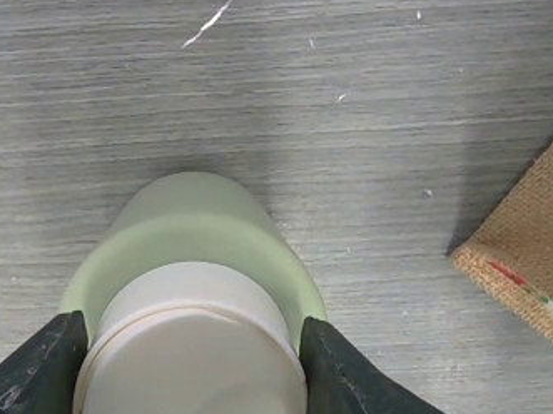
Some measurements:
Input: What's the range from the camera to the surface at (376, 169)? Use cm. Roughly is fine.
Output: Approximately 28 cm.
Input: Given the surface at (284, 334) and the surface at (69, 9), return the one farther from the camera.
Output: The surface at (69, 9) is the farther one.
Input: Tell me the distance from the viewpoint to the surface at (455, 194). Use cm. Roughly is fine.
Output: Roughly 28 cm from the viewpoint.
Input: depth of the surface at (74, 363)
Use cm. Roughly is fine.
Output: The surface at (74, 363) sits about 12 cm away.
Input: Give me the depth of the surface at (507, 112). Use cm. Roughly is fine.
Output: 28 cm.
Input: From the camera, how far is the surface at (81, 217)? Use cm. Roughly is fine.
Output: About 27 cm.
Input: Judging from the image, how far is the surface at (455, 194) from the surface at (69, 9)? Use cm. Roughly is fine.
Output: Somewhere around 17 cm.
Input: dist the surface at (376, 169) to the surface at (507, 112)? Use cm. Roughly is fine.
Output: About 6 cm, straight-line.
